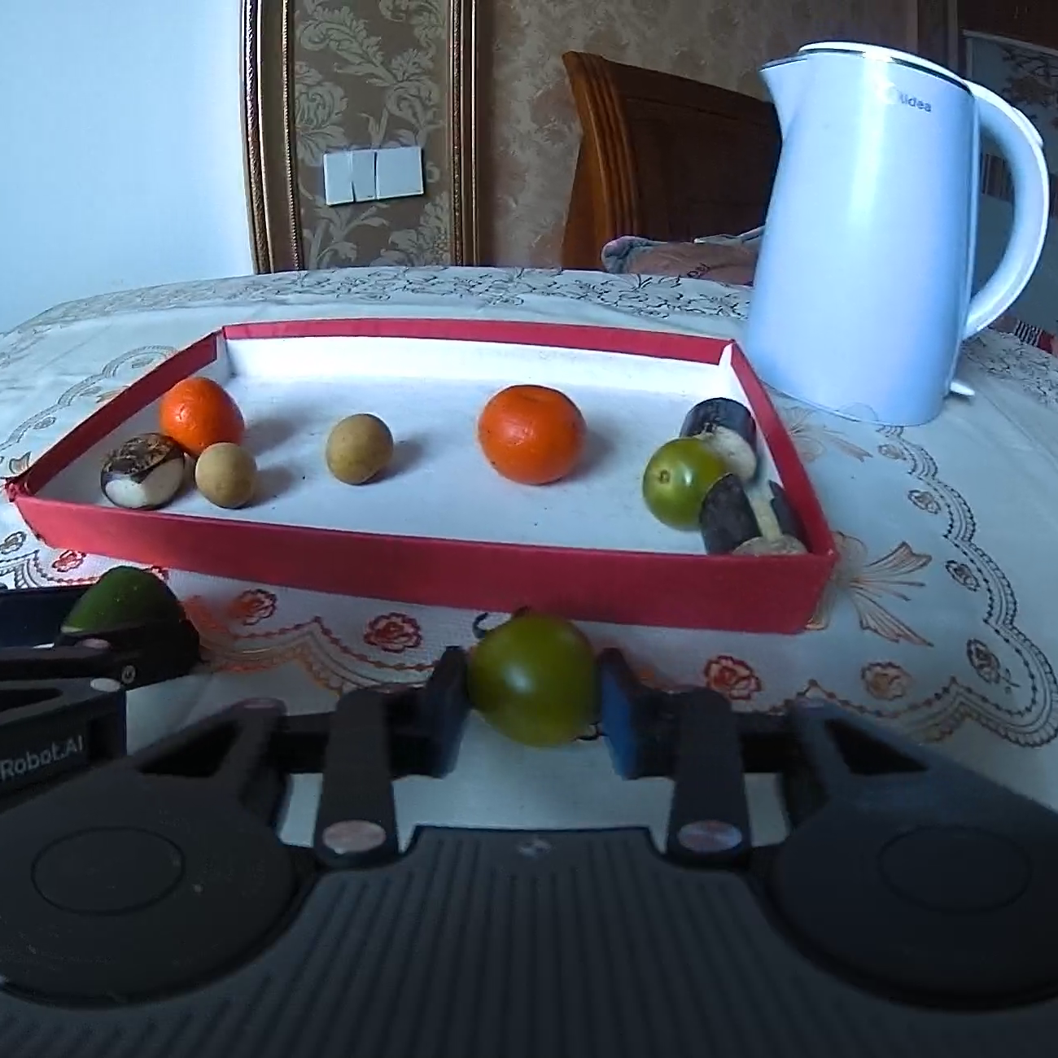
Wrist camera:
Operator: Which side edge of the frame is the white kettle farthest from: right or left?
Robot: left
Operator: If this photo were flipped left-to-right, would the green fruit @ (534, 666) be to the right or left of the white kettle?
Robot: right
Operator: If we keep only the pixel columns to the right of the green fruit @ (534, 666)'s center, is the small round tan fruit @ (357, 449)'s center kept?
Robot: no
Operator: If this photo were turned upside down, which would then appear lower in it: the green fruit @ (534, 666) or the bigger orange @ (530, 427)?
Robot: the bigger orange
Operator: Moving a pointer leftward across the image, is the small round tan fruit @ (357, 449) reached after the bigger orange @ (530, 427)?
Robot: yes
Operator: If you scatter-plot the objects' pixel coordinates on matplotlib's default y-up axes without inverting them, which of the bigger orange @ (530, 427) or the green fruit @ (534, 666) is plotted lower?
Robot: the bigger orange
